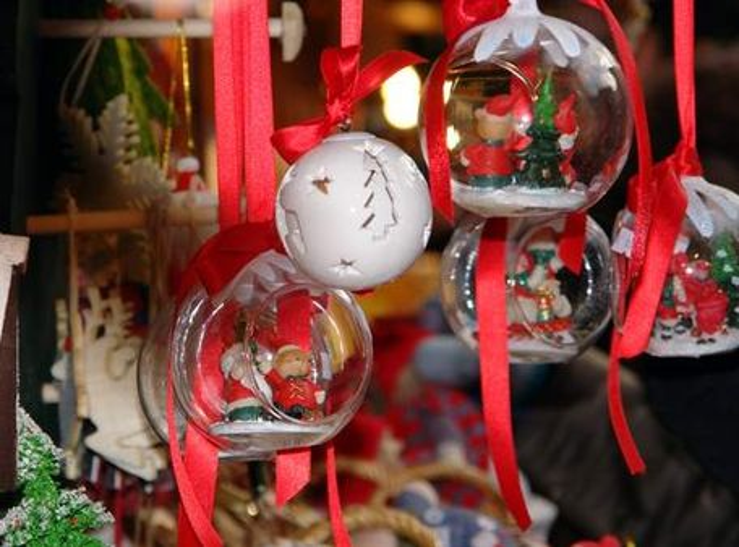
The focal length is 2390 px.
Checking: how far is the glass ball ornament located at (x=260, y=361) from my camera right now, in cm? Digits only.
93.7
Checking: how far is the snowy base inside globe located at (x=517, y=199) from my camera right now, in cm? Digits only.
98.5
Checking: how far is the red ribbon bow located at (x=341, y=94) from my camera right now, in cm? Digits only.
92.7
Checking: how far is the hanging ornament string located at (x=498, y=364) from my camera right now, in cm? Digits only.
107.2
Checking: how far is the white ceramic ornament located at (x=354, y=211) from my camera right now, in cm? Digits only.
88.1
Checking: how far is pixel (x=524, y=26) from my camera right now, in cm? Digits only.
97.6
